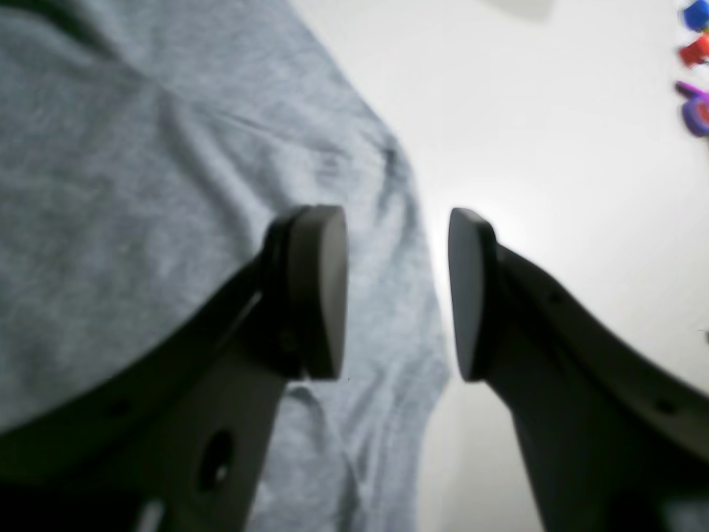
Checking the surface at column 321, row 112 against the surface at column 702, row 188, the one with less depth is the surface at column 321, row 112.
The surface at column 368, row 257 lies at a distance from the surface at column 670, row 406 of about 22.6 cm.
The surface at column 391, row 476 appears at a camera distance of 25.2 cm.
